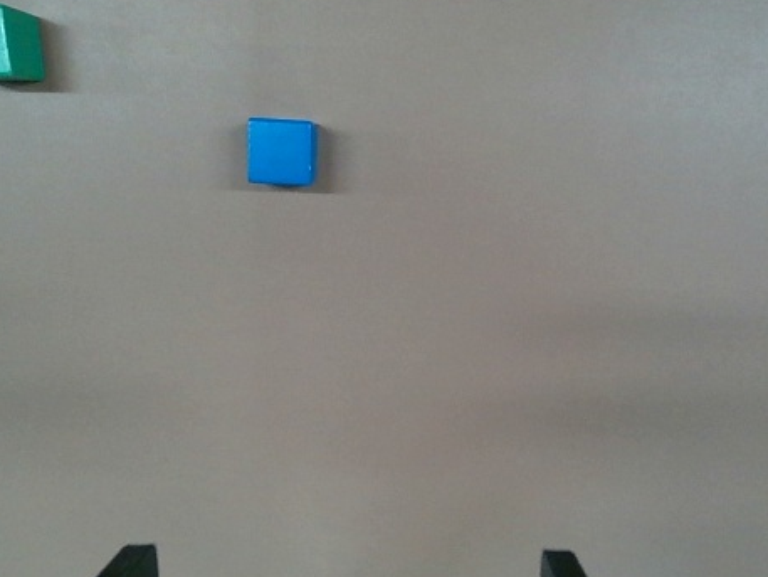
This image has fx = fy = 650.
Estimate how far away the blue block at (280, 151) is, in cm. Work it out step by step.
Real size ~ 5.1 cm
Edge pixels: (249, 150), (317, 154)
Apparent size = sqrt((317 - 249)**2 + (154 - 150)**2) = 68 px
Distance = focal length * real size / apparent size = 650 * 5.1 / 68 = 48.7 cm
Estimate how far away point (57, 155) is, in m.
0.553
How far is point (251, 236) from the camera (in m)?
0.575
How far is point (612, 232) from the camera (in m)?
0.580
